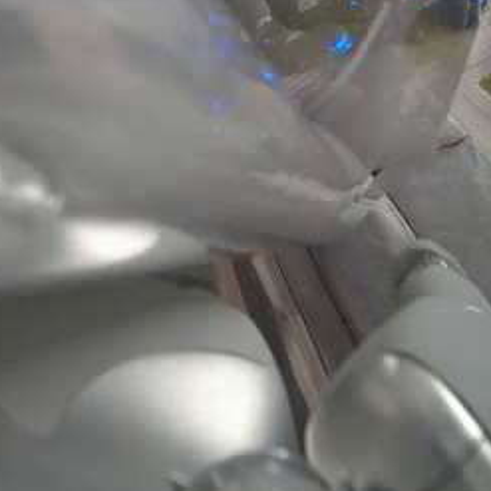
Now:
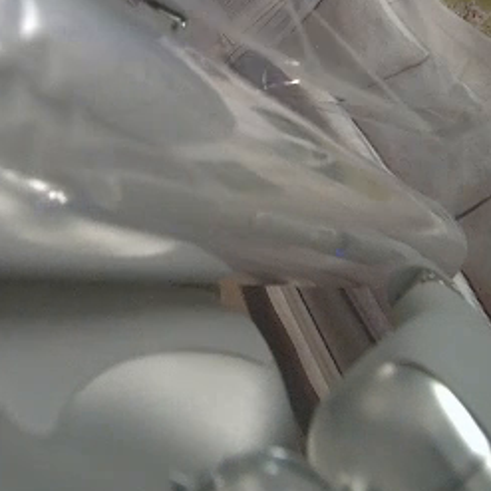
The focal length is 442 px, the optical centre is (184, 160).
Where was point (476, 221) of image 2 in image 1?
out of view
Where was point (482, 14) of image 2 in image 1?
out of view
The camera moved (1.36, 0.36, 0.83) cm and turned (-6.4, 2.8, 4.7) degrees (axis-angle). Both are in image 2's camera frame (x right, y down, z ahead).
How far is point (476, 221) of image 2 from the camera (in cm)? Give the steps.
In image 1: out of view, so can't triangulate
Depth ≈ 49.6 cm
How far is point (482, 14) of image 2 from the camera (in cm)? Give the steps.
In image 1: out of view, so can't triangulate
Depth ≈ 58.9 cm
